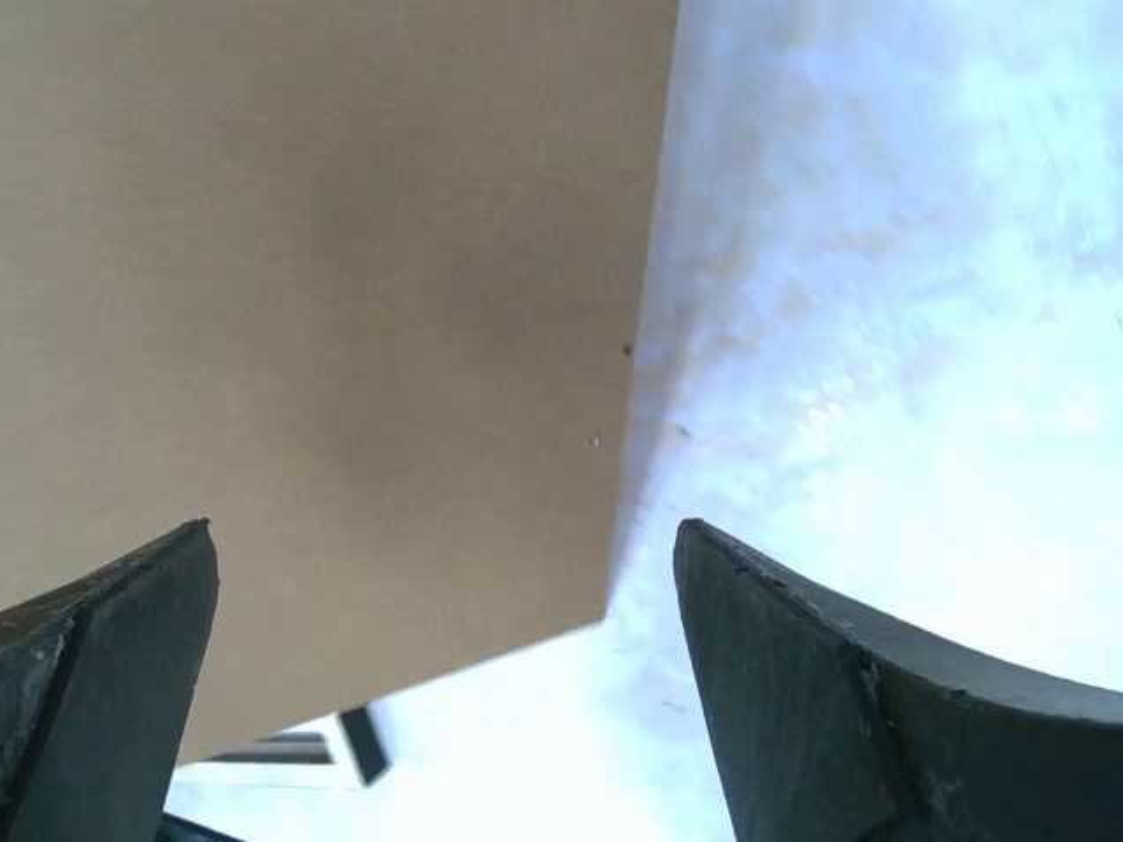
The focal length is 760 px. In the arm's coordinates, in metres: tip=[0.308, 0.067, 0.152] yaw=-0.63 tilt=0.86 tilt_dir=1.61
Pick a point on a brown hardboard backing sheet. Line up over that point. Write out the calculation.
Brown hardboard backing sheet: at (183, 258)
Where the gripper would land: (688, 410)
Gap right in the image ~ -0.068 m
Gap up in the image ~ 0.051 m
Image right, in the arm's axes = (cos(yaw), sin(yaw)) = (cos(-0.63), sin(-0.63)) = (0.808, -0.589)
Image up, in the arm's axes = (-sin(yaw), cos(yaw)) = (0.589, 0.808)
Move = gap right * image right + gap up * image up = -0.068 * (0.808, -0.589) + 0.051 * (0.589, 0.808) = (-0.025, 0.081) m
New position = tip + move = (0.308, 0.067) + (-0.025, 0.081) = (0.283, 0.148) m
Distance to move = sqrt((-0.025)**2 + 0.081**2) = 0.085 m
Lined up before moving (within 0.02 m)? 0.085 >= 0.02, so no
